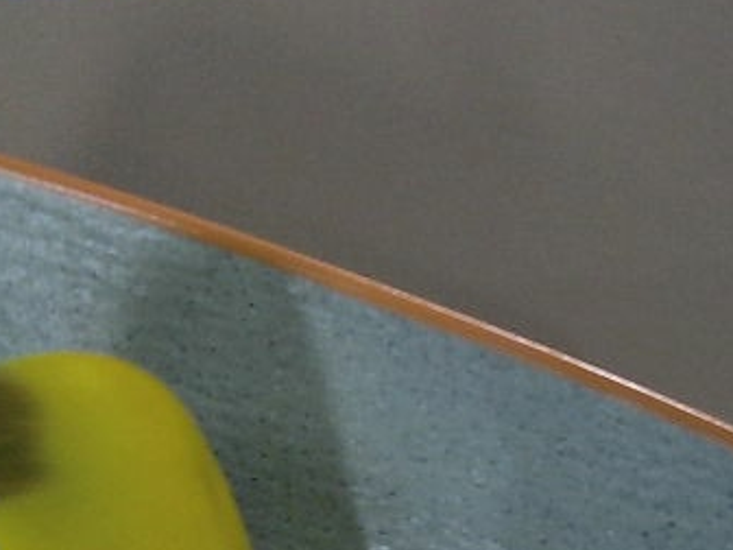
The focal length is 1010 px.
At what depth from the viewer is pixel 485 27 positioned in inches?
9.78

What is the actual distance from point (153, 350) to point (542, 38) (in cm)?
12.1

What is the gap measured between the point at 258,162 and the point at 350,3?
4.4cm

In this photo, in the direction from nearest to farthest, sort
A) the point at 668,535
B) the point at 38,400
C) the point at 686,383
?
1. the point at 38,400
2. the point at 668,535
3. the point at 686,383

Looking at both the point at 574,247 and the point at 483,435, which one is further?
the point at 574,247

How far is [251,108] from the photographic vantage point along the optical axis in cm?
24.9

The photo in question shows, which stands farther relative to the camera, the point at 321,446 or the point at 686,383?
the point at 686,383

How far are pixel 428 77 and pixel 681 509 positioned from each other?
12.0 centimetres

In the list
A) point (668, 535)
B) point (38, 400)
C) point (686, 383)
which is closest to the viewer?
point (38, 400)

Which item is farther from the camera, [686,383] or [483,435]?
[686,383]

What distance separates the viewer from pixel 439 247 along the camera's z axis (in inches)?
9.67

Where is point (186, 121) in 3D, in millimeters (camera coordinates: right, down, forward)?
(-42, -36, 250)

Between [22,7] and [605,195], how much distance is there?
0.145m

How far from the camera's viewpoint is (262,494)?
19.9 cm

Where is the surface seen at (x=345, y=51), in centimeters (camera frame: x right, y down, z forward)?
(-0.5, -5.3, 24.9)

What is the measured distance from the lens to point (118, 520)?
15.2cm

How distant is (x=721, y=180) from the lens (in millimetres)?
244

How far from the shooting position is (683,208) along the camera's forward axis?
0.244m

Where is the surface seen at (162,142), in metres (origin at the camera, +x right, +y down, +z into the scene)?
(-0.048, -0.031, 0.249)

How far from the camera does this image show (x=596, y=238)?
0.244m

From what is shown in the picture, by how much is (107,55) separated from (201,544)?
135mm

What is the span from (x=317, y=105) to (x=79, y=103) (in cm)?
5.6

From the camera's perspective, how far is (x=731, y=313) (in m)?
0.242
